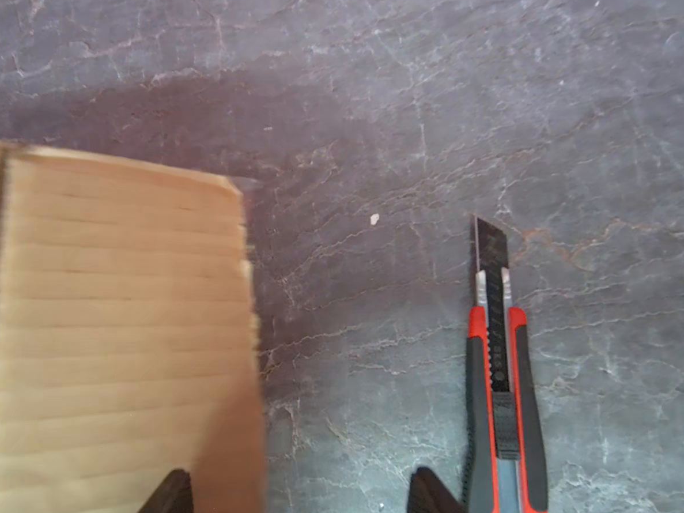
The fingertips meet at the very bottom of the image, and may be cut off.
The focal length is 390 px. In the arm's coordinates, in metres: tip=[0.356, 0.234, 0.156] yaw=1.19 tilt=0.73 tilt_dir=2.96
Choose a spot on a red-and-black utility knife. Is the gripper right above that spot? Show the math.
Red-and-black utility knife: at (506, 463)
Spot straight below the gripper: (333, 425)
Gap right in the picture ~ 0.090 m
Gap up in the picture ~ -0.016 m
Picture right, in the arm's axes = (cos(yaw), sin(yaw)) = (cos(1.19), sin(1.19)) = (0.372, 0.928)
Picture up, in the arm's axes = (-sin(yaw), cos(yaw)) = (-0.928, 0.372)
Move = gap right * picture right + gap up * picture up = 0.090 * (0.372, 0.928) + (-0.016) * (-0.928, 0.372) = (0.048, 0.078) m
Target = tip + move = (0.356, 0.234) + (0.048, 0.078) = (0.404, 0.312) m
Length of the move = sqrt(0.048**2 + 0.078**2) = 0.092 m
Lined up (within 0.02 m)? 0.092 >= 0.02, so no
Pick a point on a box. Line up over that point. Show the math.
Box: at (19, 287)
Spot straight below the gripper: (333, 425)
Gap right in the picture ~ -0.059 m
Gap up in the picture ~ 0.044 m
Picture right, in the arm's axes = (cos(yaw), sin(yaw)) = (cos(1.19), sin(1.19)) = (0.372, 0.928)
Picture up, in the arm's axes = (-sin(yaw), cos(yaw)) = (-0.928, 0.372)
Move = gap right * picture right + gap up * picture up = -0.059 * (0.372, 0.928) + 0.044 * (-0.928, 0.372) = (-0.063, -0.038) m
Target = tip + move = (0.356, 0.234) + (-0.063, -0.038) = (0.293, 0.196) m
Length of the move = sqrt((-0.063)**2 + (-0.038)**2) = 0.074 m
Already lined up (within 0.02 m)? 0.074 >= 0.02, so no
